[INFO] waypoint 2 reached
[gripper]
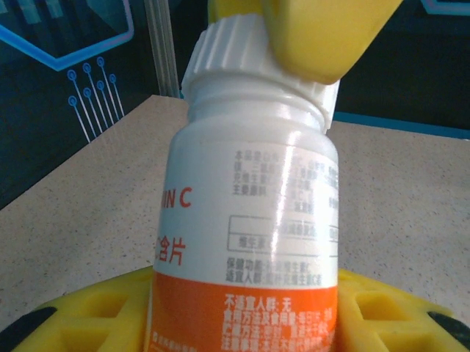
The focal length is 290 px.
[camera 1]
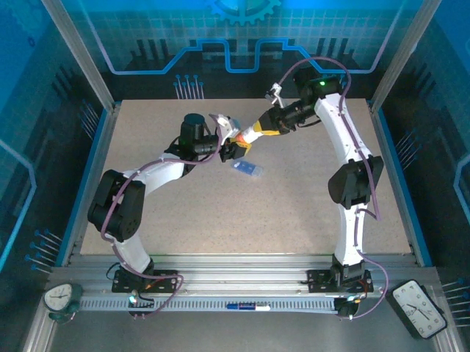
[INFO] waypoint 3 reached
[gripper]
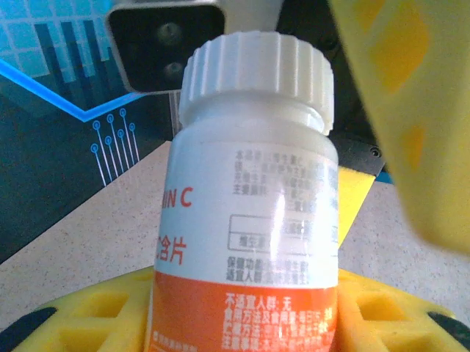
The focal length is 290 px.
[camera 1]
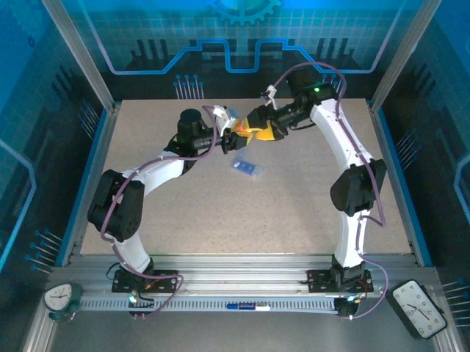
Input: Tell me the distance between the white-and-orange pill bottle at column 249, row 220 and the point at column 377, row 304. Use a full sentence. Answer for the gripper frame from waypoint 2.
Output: The distance from the white-and-orange pill bottle at column 249, row 220 to the point at column 377, row 304 is 1.8 inches.
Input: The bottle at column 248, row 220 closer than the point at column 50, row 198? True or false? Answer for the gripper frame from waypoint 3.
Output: true
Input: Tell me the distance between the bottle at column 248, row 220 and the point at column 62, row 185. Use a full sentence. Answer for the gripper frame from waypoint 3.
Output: A straight line from the bottle at column 248, row 220 to the point at column 62, row 185 would be 20.5 inches long.
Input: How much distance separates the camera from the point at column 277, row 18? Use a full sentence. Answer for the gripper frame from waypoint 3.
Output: The point at column 277, row 18 is at a depth of 4.0 inches.
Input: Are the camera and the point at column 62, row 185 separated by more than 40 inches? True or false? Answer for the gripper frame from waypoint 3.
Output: false
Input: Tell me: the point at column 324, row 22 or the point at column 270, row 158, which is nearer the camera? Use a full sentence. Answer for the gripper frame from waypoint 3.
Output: Of the point at column 324, row 22 and the point at column 270, row 158, the shallower in depth is the point at column 270, row 158.
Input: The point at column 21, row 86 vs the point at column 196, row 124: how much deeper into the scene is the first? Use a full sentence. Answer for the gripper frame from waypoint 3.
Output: Taking the point at column 196, row 124 as the reference, the point at column 21, row 86 is farther away by 13.0 inches.
